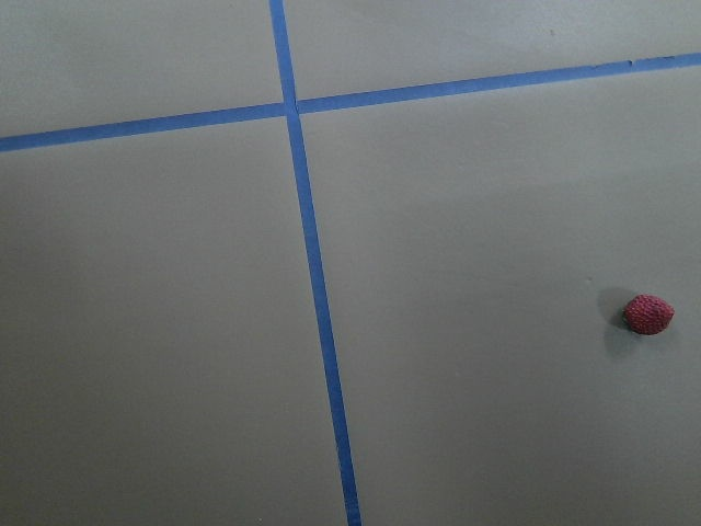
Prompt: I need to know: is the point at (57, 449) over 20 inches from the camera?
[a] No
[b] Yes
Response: a

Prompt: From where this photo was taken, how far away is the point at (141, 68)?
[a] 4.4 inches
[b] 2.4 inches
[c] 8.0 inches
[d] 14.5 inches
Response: d

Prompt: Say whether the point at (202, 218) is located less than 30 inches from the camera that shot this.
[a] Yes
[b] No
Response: a

